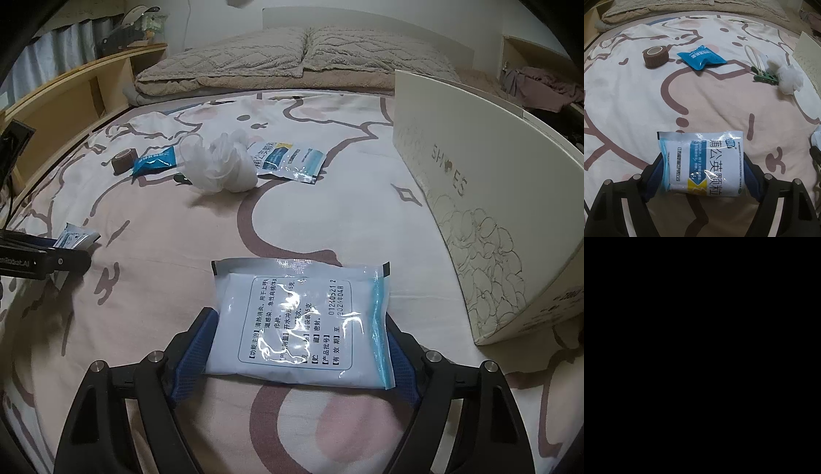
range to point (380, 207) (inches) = 6.7
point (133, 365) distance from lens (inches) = 2.5
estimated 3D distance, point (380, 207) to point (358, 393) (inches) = 5.4
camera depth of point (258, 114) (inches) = 13.2
